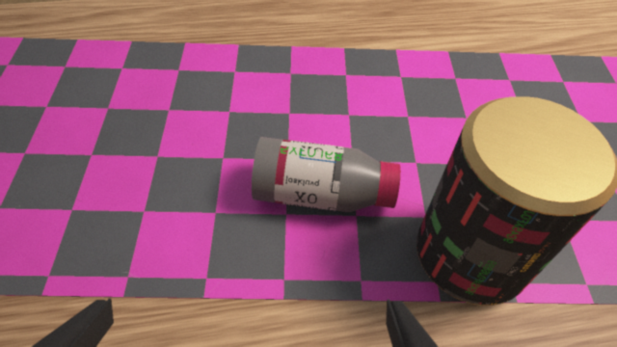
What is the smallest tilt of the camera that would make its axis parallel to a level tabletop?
roughly 53 degrees
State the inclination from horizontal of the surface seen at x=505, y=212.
roughly 90 degrees
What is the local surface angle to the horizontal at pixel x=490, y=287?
roughly 90 degrees
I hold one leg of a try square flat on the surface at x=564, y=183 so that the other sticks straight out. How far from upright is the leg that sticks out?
roughly 0 degrees
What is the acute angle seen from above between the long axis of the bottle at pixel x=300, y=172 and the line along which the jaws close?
roughly 7 degrees
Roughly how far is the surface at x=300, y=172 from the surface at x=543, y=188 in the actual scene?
roughly 141 mm
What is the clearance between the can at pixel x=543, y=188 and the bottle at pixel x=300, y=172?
roughly 19 mm
